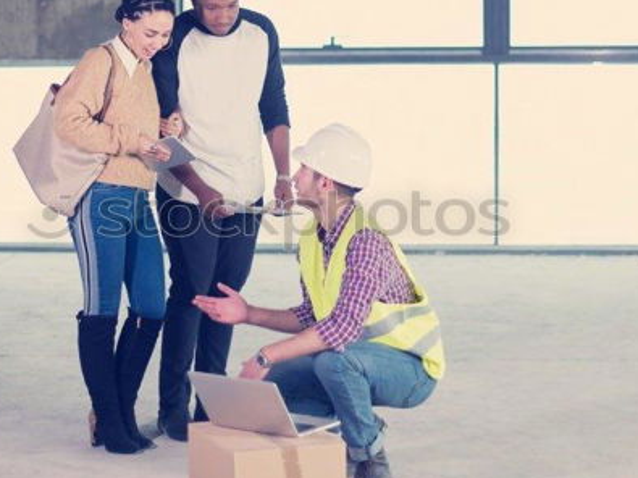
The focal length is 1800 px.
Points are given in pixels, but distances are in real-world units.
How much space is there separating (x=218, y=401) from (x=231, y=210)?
1.22 metres

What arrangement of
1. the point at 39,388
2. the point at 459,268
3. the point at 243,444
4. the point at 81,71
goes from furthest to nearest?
the point at 459,268, the point at 39,388, the point at 81,71, the point at 243,444

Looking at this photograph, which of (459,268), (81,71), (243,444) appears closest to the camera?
(243,444)

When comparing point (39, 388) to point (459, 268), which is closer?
point (39, 388)

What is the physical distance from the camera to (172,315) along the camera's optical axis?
578 cm

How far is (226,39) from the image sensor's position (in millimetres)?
5776

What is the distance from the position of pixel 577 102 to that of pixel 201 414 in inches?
273

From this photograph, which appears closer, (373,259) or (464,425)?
(373,259)

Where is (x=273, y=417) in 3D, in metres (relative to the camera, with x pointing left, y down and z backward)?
(0.11, 0.43, -4.37)

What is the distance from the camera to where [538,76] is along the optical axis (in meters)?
12.2

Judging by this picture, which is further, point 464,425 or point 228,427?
point 464,425

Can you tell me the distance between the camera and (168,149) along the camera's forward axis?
5475mm

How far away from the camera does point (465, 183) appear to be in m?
12.2

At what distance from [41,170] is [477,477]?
1.60m

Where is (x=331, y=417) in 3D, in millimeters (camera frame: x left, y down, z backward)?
(-36, 495, -4997)

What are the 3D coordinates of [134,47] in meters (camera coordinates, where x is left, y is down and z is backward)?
(0.56, -0.59, -5.49)

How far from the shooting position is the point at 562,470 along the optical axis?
5.28 metres

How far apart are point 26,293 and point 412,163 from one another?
11.3 ft

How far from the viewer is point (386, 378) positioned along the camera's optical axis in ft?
15.9

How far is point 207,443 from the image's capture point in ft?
14.4

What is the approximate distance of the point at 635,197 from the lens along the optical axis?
12.2 meters

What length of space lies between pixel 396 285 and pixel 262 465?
0.83 m

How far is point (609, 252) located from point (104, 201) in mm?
7161
